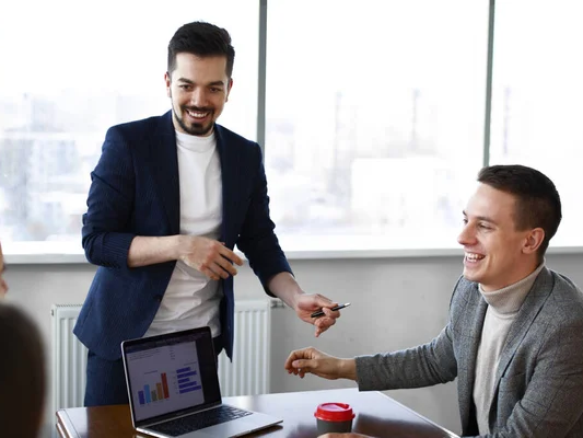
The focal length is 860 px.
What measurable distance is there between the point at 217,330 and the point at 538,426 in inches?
38.3

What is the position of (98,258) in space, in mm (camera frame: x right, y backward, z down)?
(-532, -2385, 110)

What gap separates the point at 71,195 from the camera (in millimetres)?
3624

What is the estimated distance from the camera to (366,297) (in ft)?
13.1

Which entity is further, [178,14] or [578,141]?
[578,141]

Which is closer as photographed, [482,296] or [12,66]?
[482,296]

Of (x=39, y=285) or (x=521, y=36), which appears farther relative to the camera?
(x=521, y=36)

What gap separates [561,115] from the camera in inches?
174

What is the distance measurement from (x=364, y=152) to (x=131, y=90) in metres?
1.12

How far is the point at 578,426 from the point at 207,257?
3.34 feet

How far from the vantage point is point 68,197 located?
3.62 meters

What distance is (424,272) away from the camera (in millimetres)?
4082

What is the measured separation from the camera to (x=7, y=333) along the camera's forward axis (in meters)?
0.78

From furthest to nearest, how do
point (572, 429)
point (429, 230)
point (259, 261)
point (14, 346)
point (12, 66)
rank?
point (429, 230) → point (12, 66) → point (259, 261) → point (572, 429) → point (14, 346)

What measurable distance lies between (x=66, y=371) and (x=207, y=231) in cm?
125

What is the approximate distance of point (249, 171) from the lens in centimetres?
264

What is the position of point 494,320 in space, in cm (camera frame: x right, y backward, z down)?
(54, -228, 27)

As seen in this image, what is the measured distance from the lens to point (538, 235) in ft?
7.36

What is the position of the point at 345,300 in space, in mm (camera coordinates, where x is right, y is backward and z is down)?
(246, -3959, 374)

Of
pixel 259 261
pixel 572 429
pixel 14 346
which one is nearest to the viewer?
pixel 14 346

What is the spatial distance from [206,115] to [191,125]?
0.19 ft

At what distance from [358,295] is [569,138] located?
1431mm

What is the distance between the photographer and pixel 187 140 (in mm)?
2551
